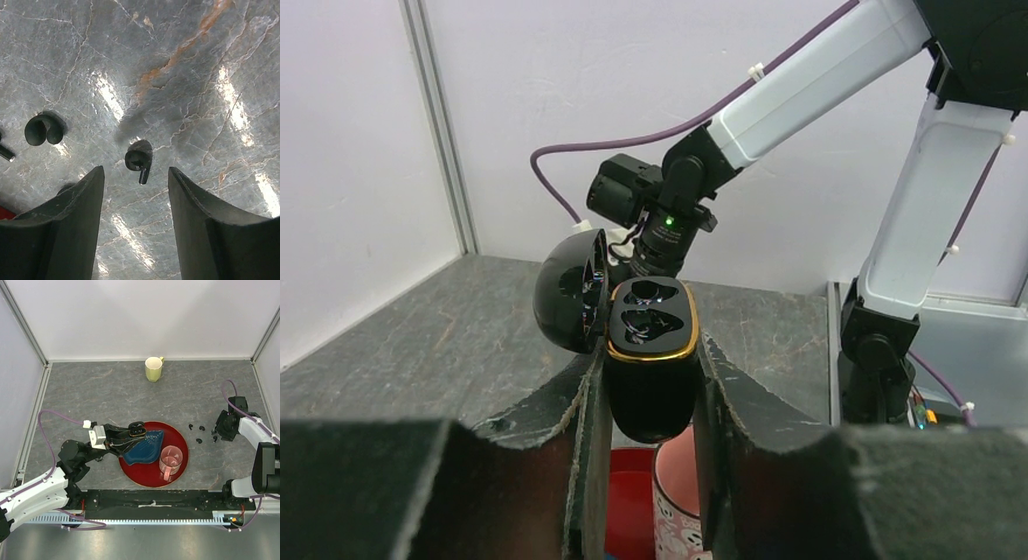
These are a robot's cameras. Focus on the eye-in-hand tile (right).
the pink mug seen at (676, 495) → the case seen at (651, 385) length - 23 cm
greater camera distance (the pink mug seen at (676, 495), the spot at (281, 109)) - The spot at (281, 109)
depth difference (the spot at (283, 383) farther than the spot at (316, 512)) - 56 cm
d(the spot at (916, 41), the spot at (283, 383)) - 79 cm
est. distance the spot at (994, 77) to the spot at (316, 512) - 41 cm
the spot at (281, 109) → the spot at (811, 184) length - 76 cm
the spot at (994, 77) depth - 31 cm
